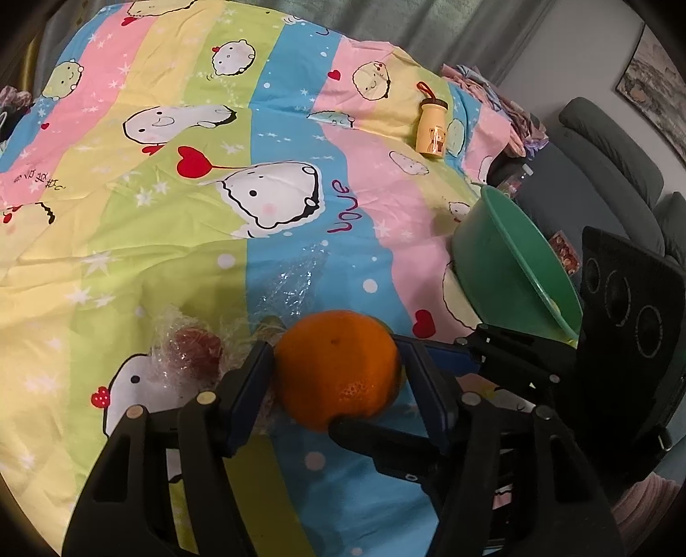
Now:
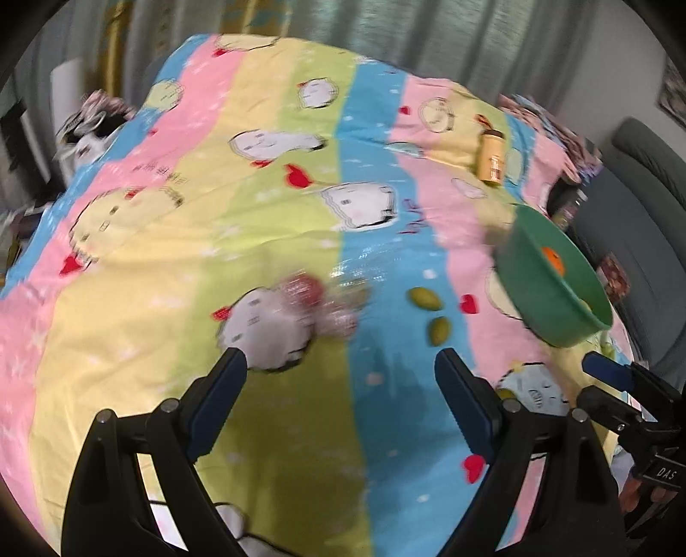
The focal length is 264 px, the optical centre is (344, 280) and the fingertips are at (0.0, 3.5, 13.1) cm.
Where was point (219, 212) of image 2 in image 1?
[87, 232]
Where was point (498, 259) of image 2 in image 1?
[454, 253]
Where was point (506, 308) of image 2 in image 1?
[468, 317]
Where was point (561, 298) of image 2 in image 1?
[533, 302]
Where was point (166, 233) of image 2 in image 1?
[27, 275]
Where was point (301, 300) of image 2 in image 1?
[192, 365]
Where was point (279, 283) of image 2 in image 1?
[162, 341]
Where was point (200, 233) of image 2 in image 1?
[64, 270]
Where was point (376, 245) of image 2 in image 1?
[295, 254]
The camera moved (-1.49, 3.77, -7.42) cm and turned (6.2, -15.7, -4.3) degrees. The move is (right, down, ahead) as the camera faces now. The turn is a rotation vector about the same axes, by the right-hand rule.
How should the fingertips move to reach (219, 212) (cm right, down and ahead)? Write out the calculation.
Same point in image 1: (87, 232)
Lens distortion: too large to triangulate
Depth ≈ 23.5 cm
Right of the camera ≈ -12.4 cm
Down from the camera ≈ -6.8 cm
From the fingertips = (right, down, depth) - fingertips = (-12.4, -6.8, 23.5) - (0.0, 3.5, 13.1) = (-12.4, -10.3, 10.4) cm
Between the fingers? no
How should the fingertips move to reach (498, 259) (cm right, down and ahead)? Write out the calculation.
Same point in image 1: (454, 253)
Lens distortion: too large to triangulate
Depth ≈ 28.9 cm
Right of the camera ≈ 19.4 cm
Down from the camera ≈ -2.6 cm
From the fingertips = (right, down, depth) - fingertips = (19.4, -2.6, 28.9) - (0.0, 3.5, 13.1) = (19.4, -6.1, 15.8) cm
Between the fingers? no
